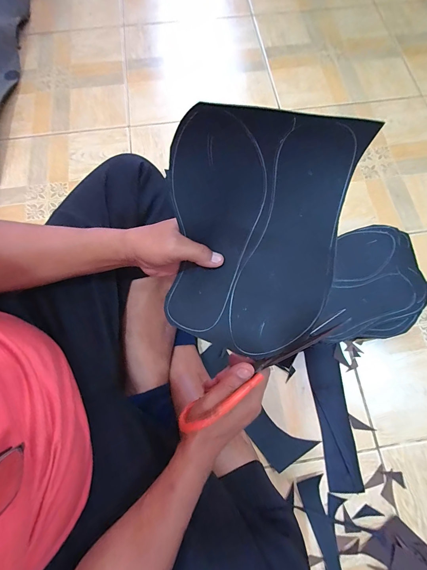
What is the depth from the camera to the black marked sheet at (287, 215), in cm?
29.2
